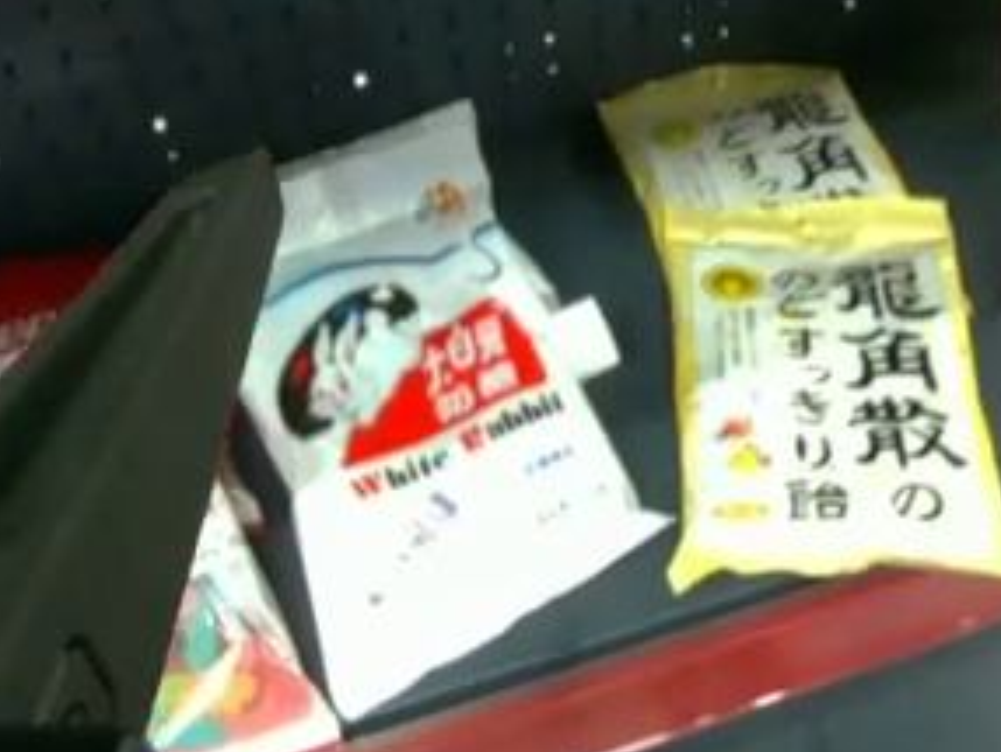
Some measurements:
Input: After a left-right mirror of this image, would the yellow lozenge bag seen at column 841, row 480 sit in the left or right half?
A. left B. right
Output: A.
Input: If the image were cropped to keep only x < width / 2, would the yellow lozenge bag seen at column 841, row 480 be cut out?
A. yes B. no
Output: A.
